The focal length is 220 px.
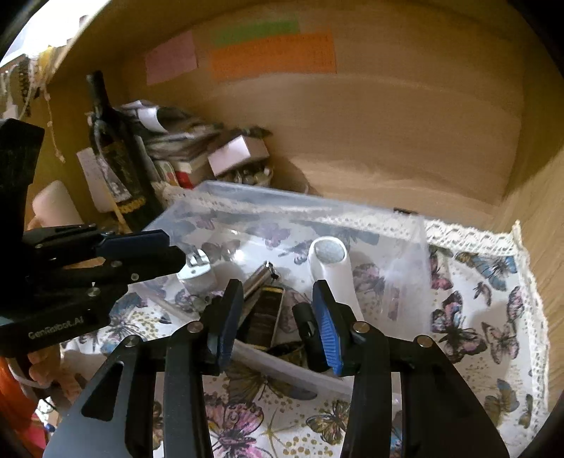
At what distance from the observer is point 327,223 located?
11.37 inches

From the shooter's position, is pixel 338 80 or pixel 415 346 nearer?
pixel 415 346

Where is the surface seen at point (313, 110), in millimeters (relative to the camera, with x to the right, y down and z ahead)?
(57, -186, 286)

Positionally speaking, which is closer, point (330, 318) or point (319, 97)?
point (330, 318)

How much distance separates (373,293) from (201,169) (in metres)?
0.298

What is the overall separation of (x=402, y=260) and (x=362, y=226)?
0.241 feet

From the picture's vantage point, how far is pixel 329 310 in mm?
86

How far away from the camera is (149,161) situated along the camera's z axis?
293mm

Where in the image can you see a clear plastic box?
[398, 226]

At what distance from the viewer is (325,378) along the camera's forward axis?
0.088m

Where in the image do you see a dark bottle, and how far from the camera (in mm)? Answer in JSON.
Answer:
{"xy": [116, 155], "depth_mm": 242}

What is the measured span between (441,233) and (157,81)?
58.2 cm

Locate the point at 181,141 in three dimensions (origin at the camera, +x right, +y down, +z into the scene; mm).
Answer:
(-138, -135, 277)

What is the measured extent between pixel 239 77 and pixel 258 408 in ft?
1.391

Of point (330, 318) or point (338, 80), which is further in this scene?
point (338, 80)

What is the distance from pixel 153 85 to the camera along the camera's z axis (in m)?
0.332

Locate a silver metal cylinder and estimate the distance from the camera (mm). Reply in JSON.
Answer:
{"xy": [259, 278], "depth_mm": 217}

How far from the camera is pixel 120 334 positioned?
180 mm

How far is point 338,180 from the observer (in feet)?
1.130

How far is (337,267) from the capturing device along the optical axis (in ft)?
0.613

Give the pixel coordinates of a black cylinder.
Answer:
(307, 328)
